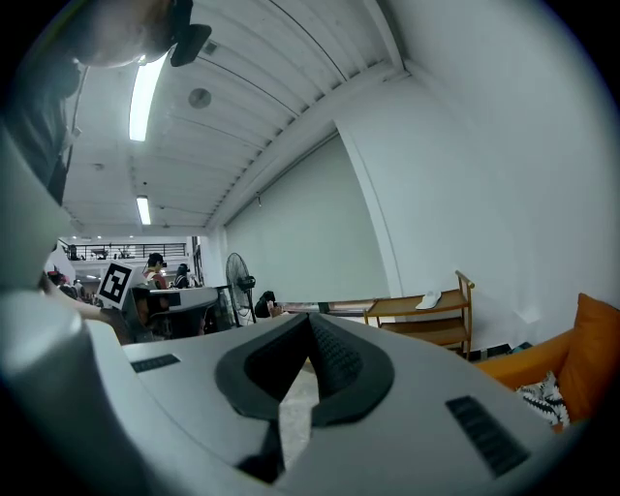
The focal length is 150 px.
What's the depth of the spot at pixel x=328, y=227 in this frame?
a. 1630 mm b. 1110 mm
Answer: a.
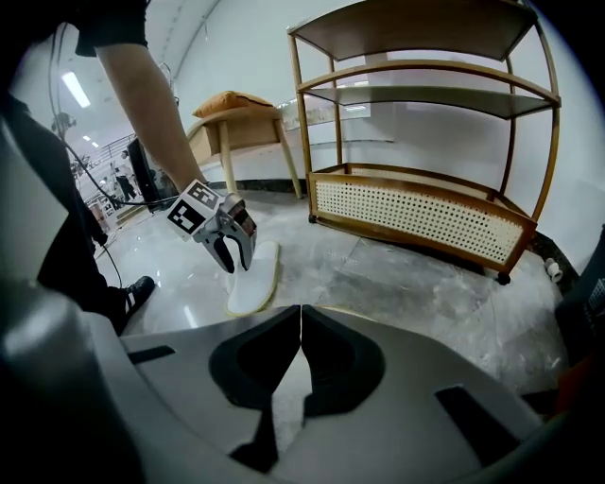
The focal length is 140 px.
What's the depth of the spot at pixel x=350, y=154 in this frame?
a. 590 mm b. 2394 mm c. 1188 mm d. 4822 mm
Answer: a.
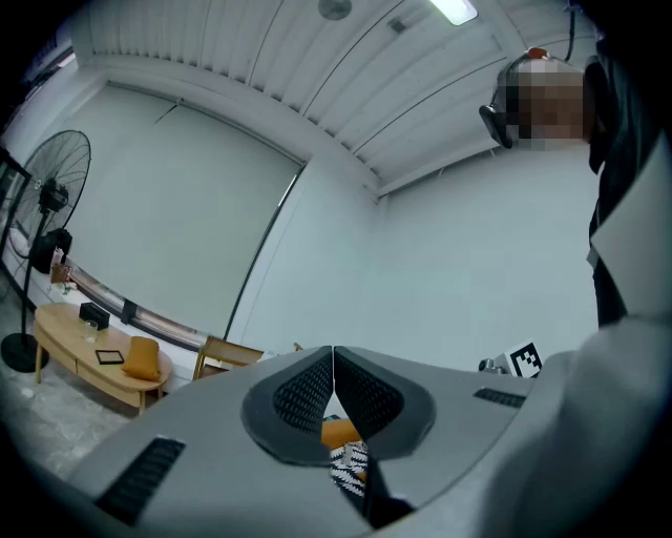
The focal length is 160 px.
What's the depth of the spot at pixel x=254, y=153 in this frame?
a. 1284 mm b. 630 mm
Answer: a.
